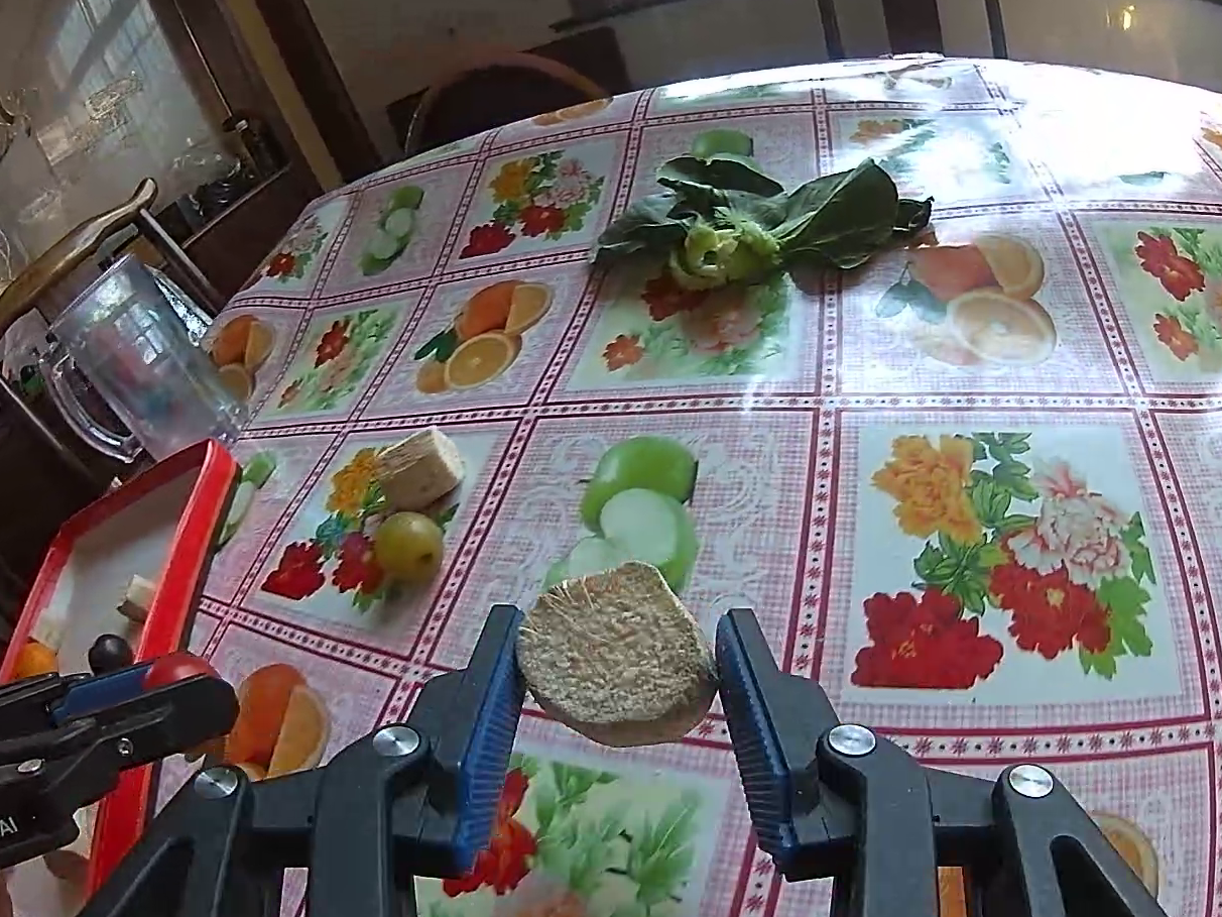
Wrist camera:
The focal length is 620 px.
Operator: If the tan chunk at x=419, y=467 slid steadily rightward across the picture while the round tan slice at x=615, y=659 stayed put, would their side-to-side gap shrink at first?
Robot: Yes.
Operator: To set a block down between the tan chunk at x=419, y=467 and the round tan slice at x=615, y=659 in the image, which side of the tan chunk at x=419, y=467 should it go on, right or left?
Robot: Right.
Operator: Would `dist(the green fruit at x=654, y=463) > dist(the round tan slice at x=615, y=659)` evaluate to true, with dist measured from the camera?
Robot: Yes.
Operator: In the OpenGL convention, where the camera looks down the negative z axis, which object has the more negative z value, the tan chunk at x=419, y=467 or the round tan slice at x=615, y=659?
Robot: The tan chunk.
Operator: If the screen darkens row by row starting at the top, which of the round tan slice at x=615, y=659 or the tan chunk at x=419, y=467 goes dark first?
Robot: The tan chunk.
